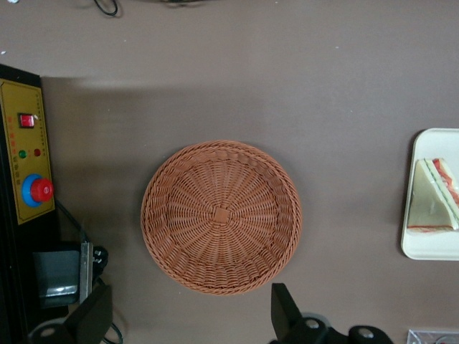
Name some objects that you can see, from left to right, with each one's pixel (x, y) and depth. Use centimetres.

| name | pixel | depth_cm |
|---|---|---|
| black yellow control box | [29, 222] | 47.5 |
| round brown wicker basket | [220, 217] | 55.0 |
| white rectangular plate | [432, 143] | 53.4 |
| sandwich | [434, 207] | 52.7 |

